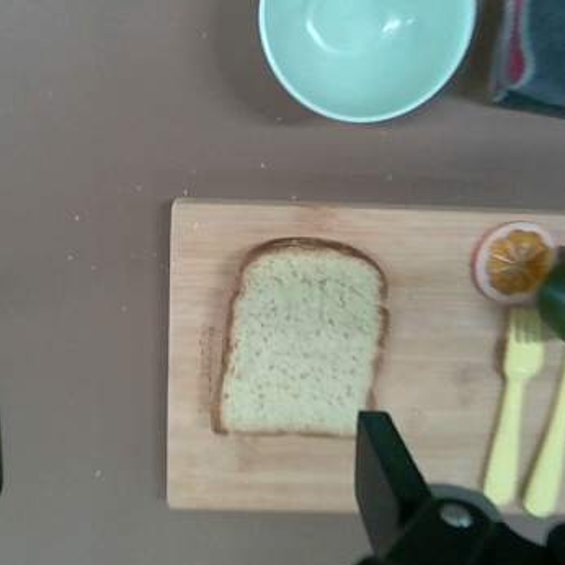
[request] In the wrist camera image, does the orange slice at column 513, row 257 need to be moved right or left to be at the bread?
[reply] left
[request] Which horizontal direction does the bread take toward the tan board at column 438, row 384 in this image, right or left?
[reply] right
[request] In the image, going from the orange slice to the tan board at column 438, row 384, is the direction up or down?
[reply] down
